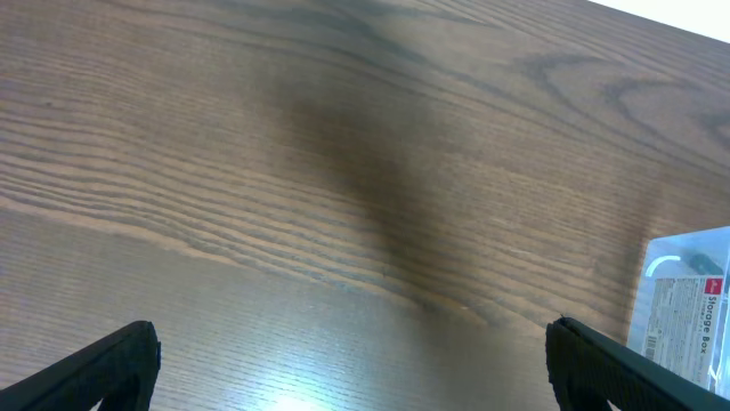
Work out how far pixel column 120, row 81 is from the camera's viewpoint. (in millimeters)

About 322 millimeters

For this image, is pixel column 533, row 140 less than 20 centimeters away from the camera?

No

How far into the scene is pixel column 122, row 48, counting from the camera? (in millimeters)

About 327 millimeters

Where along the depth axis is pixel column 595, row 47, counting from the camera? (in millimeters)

About 387 millimeters

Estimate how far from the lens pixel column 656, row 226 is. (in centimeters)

About 35.9 centimeters

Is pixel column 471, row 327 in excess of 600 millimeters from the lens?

No

